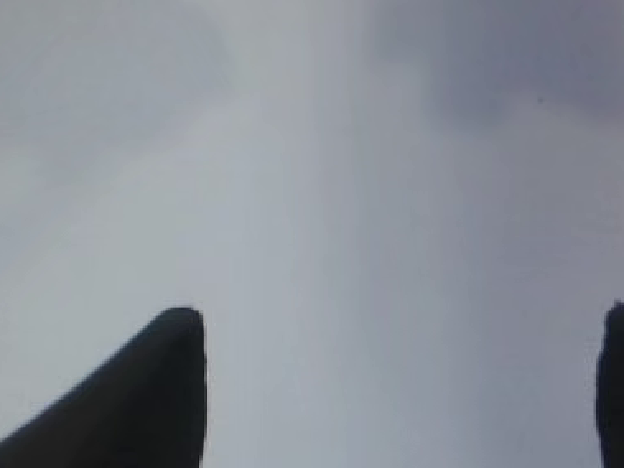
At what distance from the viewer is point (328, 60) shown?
0.838 feet

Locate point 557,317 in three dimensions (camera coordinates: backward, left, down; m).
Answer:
(-0.267, -0.081, 0.028)

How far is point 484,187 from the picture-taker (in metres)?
0.26

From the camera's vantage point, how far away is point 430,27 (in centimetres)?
25.3

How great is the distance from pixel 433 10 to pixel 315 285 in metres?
0.10

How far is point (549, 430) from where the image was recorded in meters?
0.27

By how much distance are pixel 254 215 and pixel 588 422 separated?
131mm

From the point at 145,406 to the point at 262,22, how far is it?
178 millimetres

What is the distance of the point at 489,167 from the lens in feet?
0.85

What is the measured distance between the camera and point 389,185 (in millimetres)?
261

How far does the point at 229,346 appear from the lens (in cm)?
26.9

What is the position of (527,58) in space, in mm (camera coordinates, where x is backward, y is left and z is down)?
(-255, -70, -57)

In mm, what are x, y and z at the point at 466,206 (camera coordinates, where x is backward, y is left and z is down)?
(-262, -51, -9)

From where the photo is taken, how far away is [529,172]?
26.0 centimetres

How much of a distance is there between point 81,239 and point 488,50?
0.467ft

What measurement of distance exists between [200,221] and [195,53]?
0.05m

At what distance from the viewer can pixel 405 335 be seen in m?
0.27

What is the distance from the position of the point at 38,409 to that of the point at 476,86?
0.17 metres
